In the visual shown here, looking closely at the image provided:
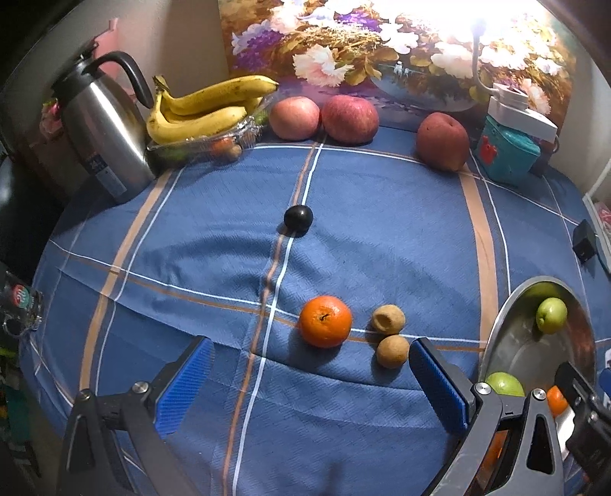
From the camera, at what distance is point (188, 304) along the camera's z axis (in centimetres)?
20.6

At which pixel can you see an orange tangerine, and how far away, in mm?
[325,321], 161 mm

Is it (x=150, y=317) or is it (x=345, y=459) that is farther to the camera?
(x=150, y=317)

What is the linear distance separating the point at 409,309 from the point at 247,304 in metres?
0.143

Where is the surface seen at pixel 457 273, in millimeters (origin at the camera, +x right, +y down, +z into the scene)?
(142, 5, 193)

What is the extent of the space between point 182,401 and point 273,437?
0.385 feet

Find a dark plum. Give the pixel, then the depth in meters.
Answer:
(298, 220), 0.220 meters

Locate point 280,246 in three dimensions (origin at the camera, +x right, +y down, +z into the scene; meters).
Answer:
(-0.027, -0.021, 0.222)

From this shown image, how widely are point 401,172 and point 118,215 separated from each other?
1.394ft

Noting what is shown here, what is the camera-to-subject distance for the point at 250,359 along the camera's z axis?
0.180 m

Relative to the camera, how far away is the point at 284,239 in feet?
0.739

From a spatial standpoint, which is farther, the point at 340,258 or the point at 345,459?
the point at 340,258

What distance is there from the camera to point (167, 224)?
0.836 feet

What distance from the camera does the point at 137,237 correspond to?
0.253 m

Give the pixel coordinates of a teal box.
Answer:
(508, 153)

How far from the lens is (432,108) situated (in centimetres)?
25.9

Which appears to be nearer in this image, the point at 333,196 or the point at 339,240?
the point at 339,240

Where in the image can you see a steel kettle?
(103, 130)

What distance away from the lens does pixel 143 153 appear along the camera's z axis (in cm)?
27.0

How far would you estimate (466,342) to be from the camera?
0.167 meters

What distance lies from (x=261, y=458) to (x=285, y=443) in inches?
1.06
